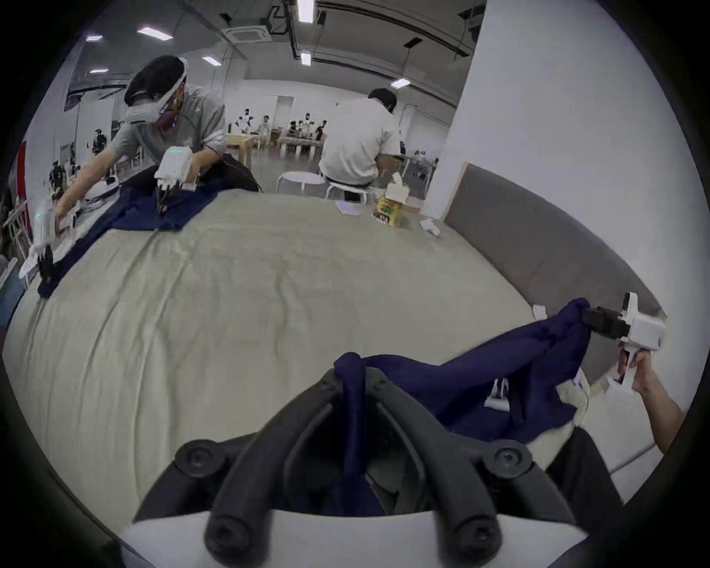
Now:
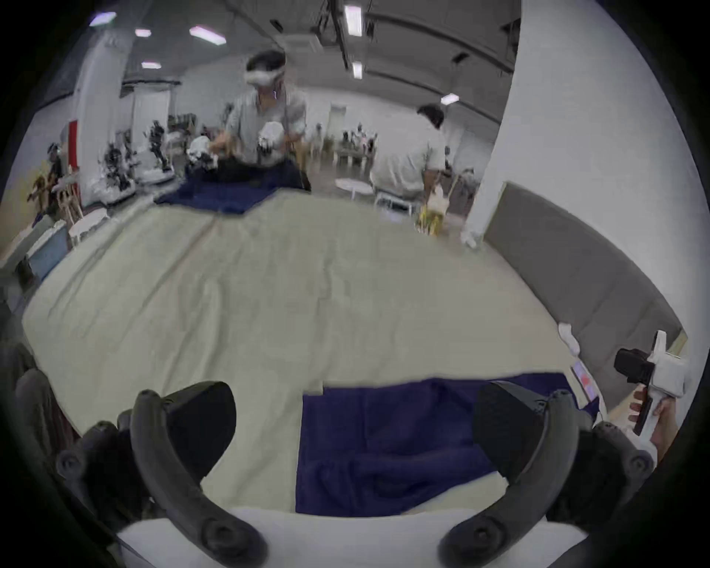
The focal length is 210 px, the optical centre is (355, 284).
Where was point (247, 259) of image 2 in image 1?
[188, 287]
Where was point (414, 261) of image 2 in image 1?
[377, 261]
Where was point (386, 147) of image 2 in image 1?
[336, 136]
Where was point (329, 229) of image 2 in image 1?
[278, 233]
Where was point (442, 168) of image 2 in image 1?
[397, 153]
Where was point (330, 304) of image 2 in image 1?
[289, 334]
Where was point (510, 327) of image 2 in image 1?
[487, 322]
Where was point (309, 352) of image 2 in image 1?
[275, 401]
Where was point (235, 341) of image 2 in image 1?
[190, 400]
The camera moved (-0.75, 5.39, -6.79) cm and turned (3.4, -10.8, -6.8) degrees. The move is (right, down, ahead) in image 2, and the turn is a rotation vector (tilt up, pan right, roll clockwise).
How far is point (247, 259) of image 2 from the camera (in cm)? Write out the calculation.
Match in image 1: (188, 287)
Lens distortion: too large to triangulate
Estimated depth ≈ 46.6 cm
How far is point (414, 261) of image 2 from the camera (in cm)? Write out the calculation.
Match in image 1: (377, 261)
Lens distortion: small
Without the rotation = (377, 261) rotated by (-3.4, 10.8, 6.8) degrees = (420, 278)
Parallax in y = 278 - 261 = 17 px
Pixels from centre = 278 - 284 = -6 px
Depth = (focal length * move down - pixels from centre * move ahead) / parallax = (210 * 5.39 - (-6) * (-6.79)) / 17 = (1131.9 - 40.74) / 17 = 1091.16 / 17 = 64.2 cm
